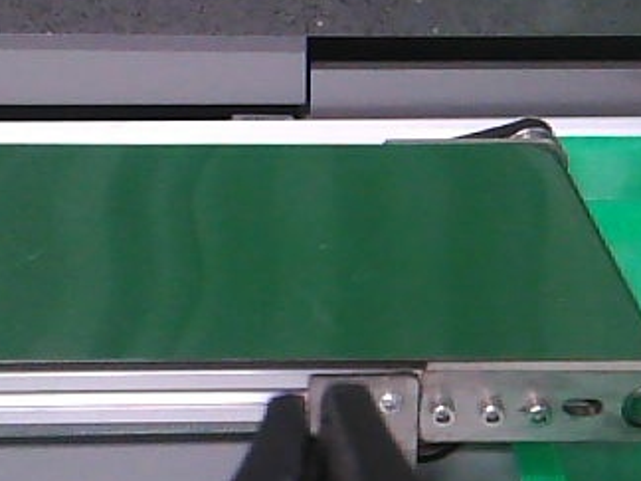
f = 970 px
Give me the direct distance from the metal roller bracket at column 554, row 406 to the spot at pixel column 469, row 264.
a) 2 cm
b) 7 cm
c) 4 cm
d) 1 cm
-> b
Camera distance of the metal roller bracket at column 554, row 406?
a) 17 cm
b) 10 cm
c) 30 cm
d) 51 cm
-> c
How much distance separates the camera from the spot at pixel column 165, row 165?
a) 40 cm
b) 75 cm
-> a
Which one is deeper in the image, the spot at pixel column 218, row 323 or the spot at pixel column 444, row 129?
a) the spot at pixel column 218, row 323
b) the spot at pixel column 444, row 129
-> b
Checking: how far is the spot at pixel column 469, row 264 from my camera right now?
a) 34 cm
b) 20 cm
-> a
